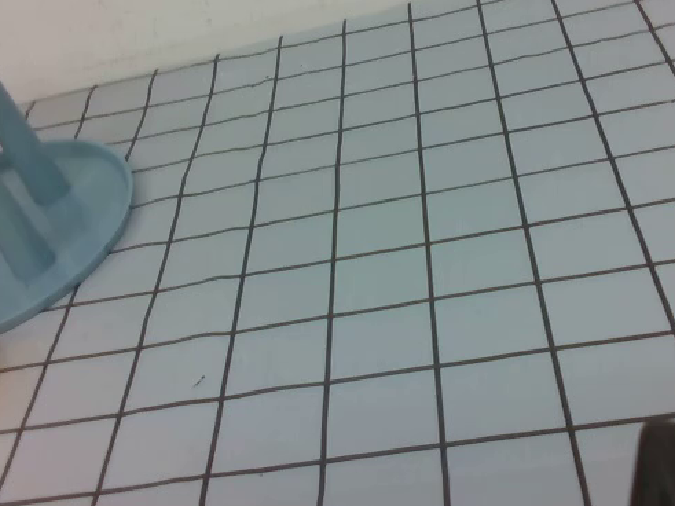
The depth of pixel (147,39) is 608 mm.
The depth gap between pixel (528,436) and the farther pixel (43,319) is 120 mm.
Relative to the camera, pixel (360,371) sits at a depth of 373 mm.
